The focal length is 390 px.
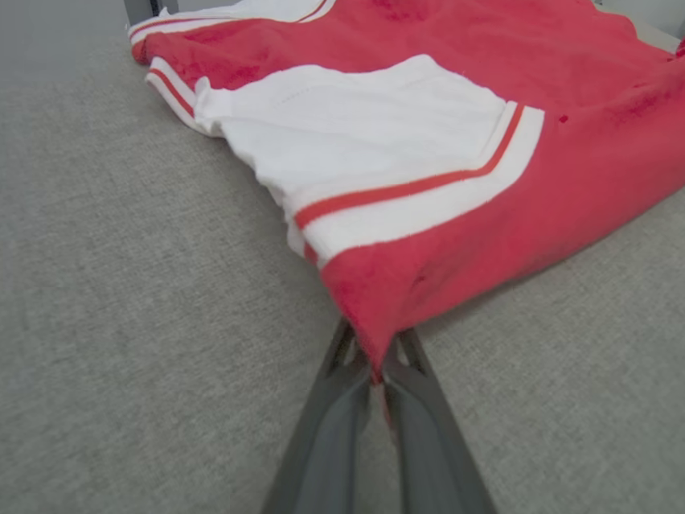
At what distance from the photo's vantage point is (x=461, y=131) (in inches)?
6.57

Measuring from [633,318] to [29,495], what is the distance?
7.26 inches

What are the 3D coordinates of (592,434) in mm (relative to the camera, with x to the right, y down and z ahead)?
(74, 53, 105)

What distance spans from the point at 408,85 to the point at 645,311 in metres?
0.14

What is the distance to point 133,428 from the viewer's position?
9.3 cm

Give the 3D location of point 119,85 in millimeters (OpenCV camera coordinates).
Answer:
(-104, -80, 197)

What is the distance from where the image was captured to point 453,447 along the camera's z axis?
60mm

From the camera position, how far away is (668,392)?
117 millimetres

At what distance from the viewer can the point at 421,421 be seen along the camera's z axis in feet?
0.21

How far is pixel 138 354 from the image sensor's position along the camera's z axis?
0.10 m

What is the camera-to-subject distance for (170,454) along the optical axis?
90mm

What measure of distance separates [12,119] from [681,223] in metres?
0.30

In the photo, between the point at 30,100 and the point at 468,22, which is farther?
the point at 468,22

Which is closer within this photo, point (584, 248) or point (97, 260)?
point (97, 260)

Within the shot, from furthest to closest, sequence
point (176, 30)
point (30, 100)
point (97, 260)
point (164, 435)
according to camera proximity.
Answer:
point (176, 30) → point (30, 100) → point (97, 260) → point (164, 435)

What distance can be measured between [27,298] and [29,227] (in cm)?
2.9

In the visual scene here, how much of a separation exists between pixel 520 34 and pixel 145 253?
27.0 centimetres

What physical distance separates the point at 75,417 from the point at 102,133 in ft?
0.39

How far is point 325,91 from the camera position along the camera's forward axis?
0.597 ft

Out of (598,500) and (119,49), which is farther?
(119,49)

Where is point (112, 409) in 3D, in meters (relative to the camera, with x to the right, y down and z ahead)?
(-0.055, 0.036, 0.096)

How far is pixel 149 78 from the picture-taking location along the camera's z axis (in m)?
0.18

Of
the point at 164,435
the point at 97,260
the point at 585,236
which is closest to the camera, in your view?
the point at 164,435
